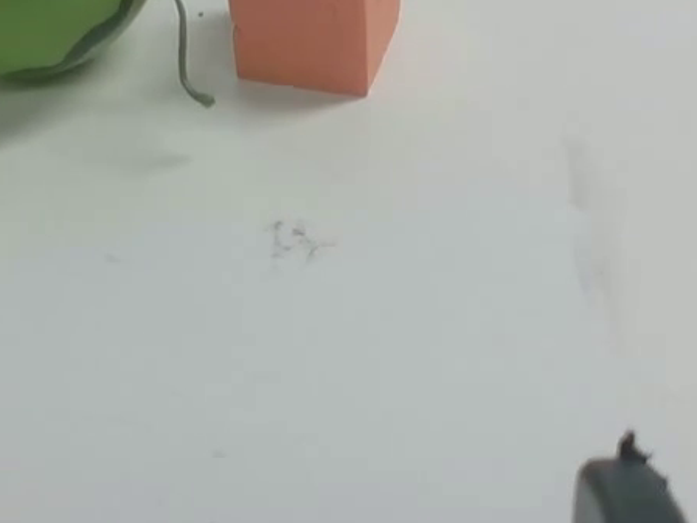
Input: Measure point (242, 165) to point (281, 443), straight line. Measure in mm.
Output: Approx. 81 millimetres
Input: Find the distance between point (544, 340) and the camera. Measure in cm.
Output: Approx. 28.9 centimetres
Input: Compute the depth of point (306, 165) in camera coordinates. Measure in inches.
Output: Approx. 12.9 inches
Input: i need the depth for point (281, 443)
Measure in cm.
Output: Approx. 27.4 centimetres
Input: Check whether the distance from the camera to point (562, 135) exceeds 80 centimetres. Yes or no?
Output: No
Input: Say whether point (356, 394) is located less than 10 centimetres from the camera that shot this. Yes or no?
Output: No
